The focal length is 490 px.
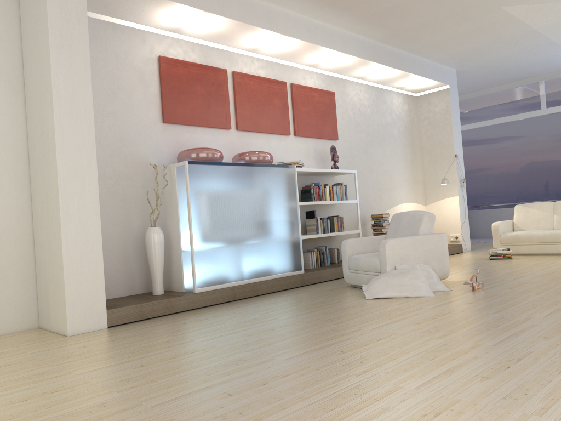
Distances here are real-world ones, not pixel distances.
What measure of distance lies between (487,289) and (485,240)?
7.19m

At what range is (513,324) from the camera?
342 cm

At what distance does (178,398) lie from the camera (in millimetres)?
2424

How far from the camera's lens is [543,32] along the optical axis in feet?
25.7

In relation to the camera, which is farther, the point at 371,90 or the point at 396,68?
the point at 371,90

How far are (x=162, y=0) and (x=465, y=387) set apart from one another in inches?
181

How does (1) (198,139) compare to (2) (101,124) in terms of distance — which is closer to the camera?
(2) (101,124)

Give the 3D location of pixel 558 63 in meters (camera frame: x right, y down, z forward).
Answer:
(5.53, -2.92, 9.66)

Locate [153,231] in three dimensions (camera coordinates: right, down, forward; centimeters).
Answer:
(-135, 22, 514)

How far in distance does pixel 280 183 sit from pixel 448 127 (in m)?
4.82

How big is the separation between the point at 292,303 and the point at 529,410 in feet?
10.3

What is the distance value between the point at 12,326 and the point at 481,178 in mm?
14198

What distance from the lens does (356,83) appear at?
8.47m

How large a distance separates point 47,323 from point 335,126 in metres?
5.17

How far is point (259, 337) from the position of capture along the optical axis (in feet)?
11.8

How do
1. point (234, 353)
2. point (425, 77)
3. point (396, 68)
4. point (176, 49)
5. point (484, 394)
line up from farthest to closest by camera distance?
point (425, 77) > point (396, 68) > point (176, 49) > point (234, 353) > point (484, 394)

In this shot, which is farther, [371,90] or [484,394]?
[371,90]

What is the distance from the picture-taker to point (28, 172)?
469 centimetres

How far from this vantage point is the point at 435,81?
9.03 meters

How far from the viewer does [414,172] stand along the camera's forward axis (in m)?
9.61

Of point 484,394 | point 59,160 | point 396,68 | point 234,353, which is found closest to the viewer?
point 484,394

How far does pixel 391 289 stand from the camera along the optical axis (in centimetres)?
488

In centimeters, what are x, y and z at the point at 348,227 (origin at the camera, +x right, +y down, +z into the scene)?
(112, 29, 803)
